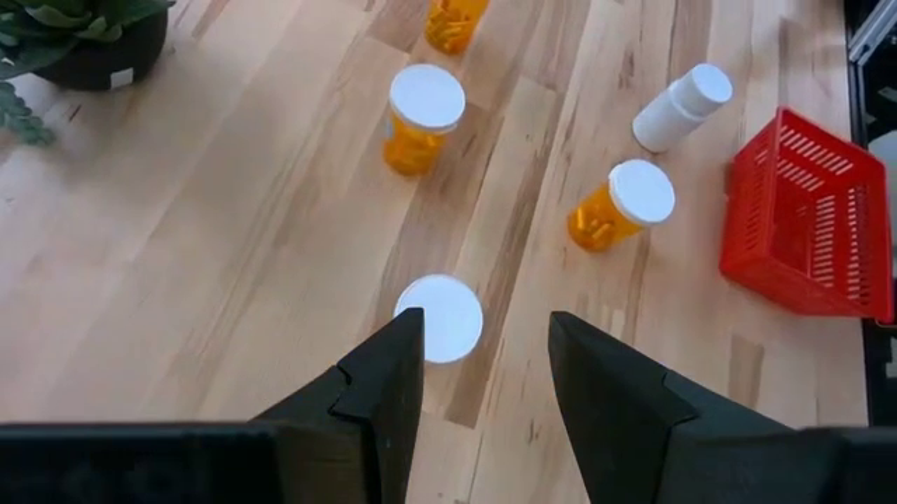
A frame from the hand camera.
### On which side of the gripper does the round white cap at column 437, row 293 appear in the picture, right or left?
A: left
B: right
A: left

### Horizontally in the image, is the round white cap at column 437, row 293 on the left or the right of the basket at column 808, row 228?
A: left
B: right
A: left

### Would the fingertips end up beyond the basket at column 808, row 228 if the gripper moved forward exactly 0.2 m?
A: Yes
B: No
B: No

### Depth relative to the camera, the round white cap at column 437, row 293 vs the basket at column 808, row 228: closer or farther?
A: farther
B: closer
B: closer

